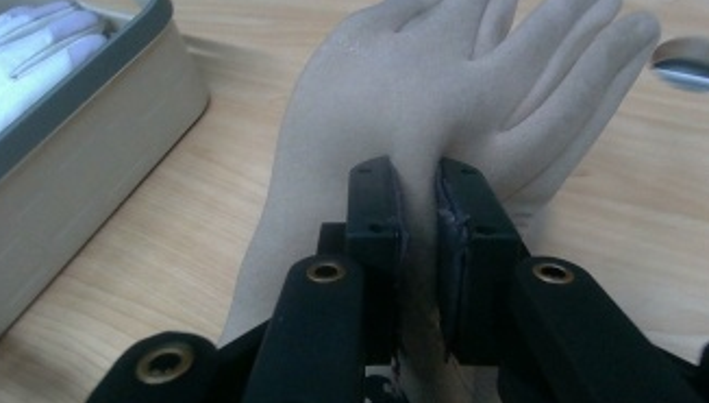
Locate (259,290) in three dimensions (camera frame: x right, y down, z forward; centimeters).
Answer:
(-2.7, 2.6, 13.8)

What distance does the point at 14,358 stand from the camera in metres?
0.26

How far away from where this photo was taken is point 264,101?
33.6 centimetres

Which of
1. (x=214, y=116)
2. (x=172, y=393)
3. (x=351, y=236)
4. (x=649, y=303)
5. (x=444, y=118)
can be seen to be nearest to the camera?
(x=172, y=393)

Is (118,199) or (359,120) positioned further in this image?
(118,199)

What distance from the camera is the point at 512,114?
12.8 centimetres

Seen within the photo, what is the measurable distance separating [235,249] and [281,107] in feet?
0.36

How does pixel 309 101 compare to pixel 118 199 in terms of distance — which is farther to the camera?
pixel 118 199

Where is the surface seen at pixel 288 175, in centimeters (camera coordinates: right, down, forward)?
(-1.9, -0.8, 14.0)

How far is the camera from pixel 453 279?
8.1cm

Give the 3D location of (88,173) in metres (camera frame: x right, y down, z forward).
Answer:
(-0.152, -0.016, 0.273)

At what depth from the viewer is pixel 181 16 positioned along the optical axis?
42.1cm

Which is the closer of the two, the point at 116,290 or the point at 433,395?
the point at 433,395

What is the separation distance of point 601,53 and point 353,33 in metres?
0.07

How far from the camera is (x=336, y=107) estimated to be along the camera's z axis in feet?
0.44

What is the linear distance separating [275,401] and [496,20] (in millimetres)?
130

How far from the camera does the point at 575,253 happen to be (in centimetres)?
23.0

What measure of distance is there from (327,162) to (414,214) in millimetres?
39

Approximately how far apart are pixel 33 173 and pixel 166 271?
84 millimetres

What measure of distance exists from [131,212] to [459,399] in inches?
10.55

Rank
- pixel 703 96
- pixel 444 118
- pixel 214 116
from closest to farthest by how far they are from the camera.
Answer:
pixel 444 118 → pixel 703 96 → pixel 214 116

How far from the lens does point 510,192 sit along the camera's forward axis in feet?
0.45

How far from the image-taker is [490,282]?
75 mm
